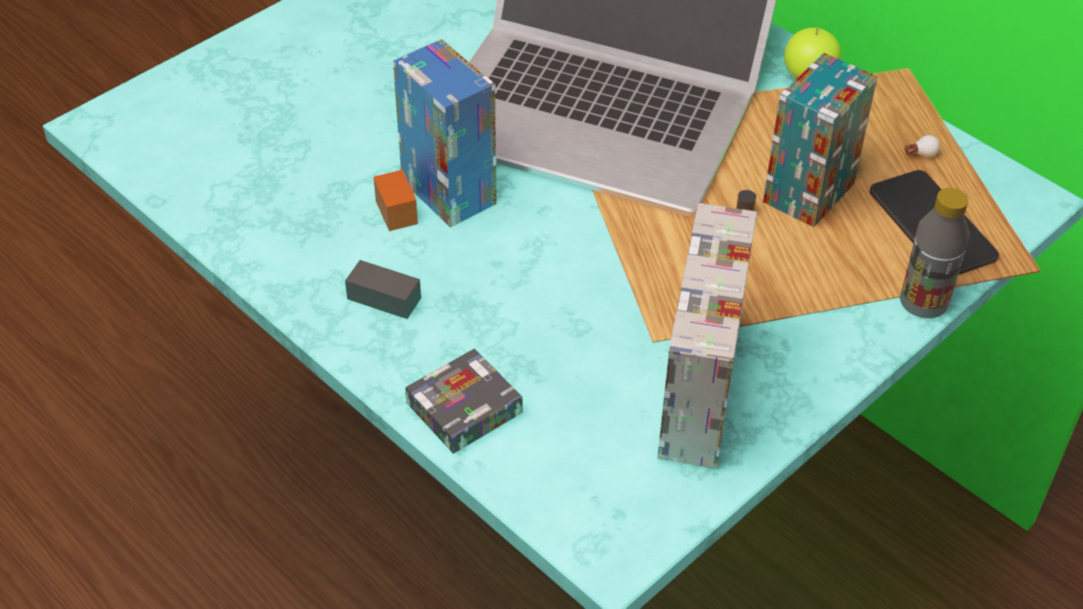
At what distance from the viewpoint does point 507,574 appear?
7.921 feet

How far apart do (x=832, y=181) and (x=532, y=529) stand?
0.528 metres

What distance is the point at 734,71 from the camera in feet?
6.014

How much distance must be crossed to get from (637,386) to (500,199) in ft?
0.994

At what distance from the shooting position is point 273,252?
166.4 centimetres

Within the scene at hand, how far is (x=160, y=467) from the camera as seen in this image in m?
2.547

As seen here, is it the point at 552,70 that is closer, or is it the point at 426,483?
the point at 552,70

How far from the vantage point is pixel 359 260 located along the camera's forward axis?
5.297 ft

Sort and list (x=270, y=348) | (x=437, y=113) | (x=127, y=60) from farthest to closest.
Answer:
(x=127, y=60), (x=270, y=348), (x=437, y=113)

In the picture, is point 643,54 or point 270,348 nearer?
point 643,54

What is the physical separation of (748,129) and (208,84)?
25.21 inches

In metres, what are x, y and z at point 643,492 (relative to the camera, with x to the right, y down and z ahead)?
(0.095, 0.176, 1.456)

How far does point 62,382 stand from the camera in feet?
8.750

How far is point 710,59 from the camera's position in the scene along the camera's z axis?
6.030 feet

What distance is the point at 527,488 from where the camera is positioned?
1.457 meters

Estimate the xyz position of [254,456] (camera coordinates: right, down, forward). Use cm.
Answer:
(-47.3, 25.0, 256.4)

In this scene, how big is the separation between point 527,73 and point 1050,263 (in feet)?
2.649
